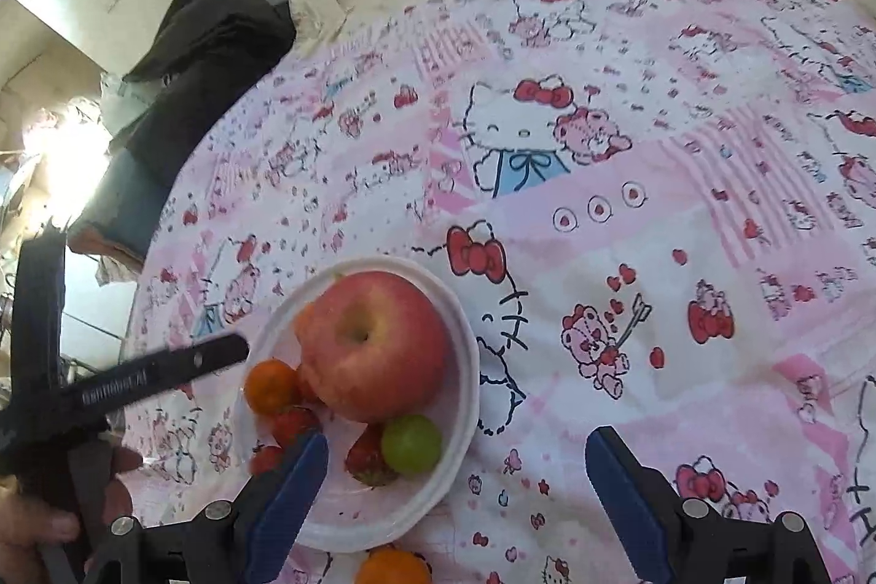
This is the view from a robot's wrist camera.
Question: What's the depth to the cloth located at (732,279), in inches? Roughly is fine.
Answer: 6

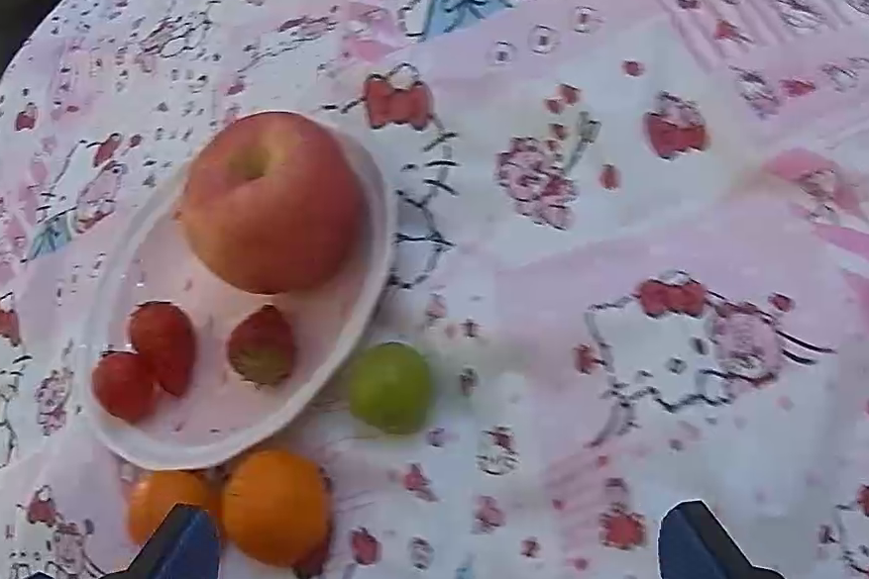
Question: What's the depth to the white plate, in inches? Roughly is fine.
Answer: 11

